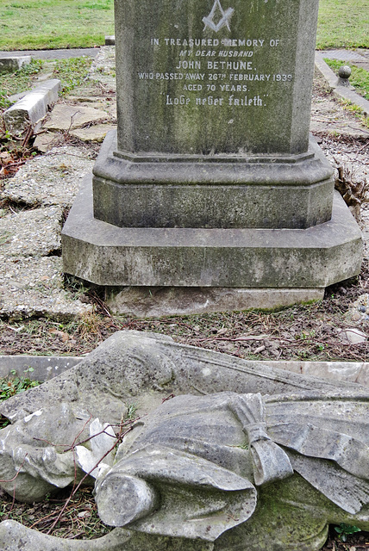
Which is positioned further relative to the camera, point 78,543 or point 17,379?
point 17,379

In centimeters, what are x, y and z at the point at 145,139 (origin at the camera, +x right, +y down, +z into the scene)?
(-28, -97, 436)

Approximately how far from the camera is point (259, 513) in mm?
2404

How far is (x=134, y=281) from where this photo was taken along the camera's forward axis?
435 cm

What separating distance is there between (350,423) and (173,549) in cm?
85

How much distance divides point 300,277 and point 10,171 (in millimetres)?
4024

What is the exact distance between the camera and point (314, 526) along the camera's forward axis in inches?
94.5

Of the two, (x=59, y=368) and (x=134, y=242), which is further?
(x=134, y=242)

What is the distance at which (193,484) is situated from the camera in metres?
2.25

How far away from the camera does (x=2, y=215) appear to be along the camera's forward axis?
5746 mm

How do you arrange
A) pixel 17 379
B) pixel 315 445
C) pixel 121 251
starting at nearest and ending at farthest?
pixel 315 445, pixel 17 379, pixel 121 251

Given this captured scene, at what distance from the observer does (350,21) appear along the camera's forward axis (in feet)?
59.3

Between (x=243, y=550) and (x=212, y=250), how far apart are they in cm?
223

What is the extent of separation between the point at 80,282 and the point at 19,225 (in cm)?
117

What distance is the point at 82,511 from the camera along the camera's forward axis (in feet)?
8.96

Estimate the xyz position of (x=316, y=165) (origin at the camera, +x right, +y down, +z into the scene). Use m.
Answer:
(0.96, -0.80, 4.42)

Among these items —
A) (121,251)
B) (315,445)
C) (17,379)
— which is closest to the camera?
(315,445)

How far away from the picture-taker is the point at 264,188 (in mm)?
4309

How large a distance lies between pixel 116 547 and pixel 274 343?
1.99 m

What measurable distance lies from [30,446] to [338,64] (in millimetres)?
11727

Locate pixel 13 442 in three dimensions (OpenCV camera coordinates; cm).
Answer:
(-76, 75, 272)

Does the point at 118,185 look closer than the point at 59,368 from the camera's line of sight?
No

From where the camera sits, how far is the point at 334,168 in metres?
6.68
